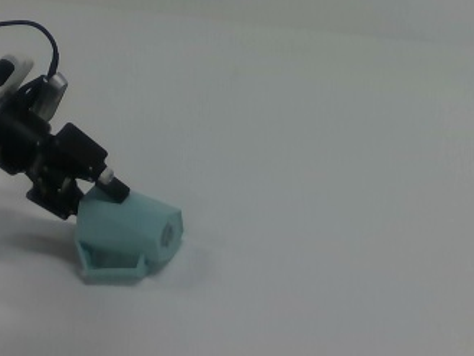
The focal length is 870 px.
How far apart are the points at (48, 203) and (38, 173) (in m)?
0.05
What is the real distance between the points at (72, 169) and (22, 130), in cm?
7.3
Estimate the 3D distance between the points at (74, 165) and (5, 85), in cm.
12.0
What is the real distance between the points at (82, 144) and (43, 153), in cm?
5.2
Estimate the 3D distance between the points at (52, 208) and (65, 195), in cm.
3.3
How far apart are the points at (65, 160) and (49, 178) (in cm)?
3.7
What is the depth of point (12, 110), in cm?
100.8
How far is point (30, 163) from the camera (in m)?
1.02
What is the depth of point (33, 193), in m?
1.06
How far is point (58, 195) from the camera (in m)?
1.03
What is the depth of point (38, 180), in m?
1.02
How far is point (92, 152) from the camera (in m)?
0.99
